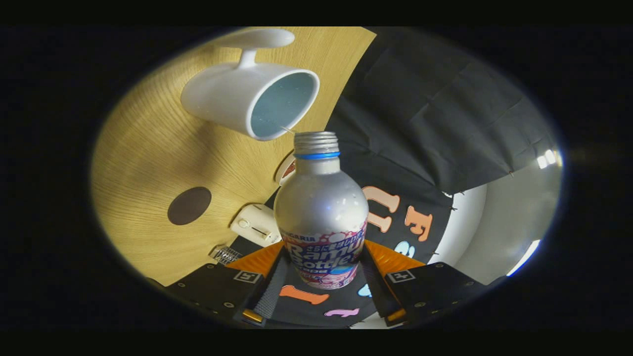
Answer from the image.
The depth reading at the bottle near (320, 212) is 0.089 meters.
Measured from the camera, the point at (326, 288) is 0.129 meters away.
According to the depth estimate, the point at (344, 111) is 0.742 meters from the camera.
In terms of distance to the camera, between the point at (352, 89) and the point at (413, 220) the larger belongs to the point at (413, 220).
